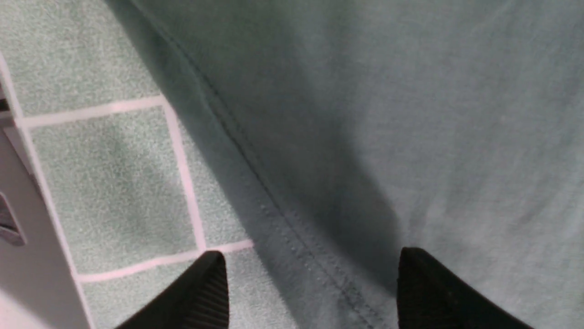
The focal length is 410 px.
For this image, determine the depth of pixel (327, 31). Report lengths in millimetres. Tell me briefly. From where the picture was taken, pixel (327, 31) is about 111 mm away.
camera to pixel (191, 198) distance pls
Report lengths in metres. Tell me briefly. Pixel (191, 198) appears at a camera distance of 0.123 m.
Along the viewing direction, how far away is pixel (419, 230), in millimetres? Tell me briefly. From the viewpoint of this photo, pixel (419, 230) is 133 mm away.
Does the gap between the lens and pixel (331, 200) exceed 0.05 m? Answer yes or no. yes
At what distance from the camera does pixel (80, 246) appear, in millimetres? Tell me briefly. Pixel (80, 246) sits 123 mm from the camera.
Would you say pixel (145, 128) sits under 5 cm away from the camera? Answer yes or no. no
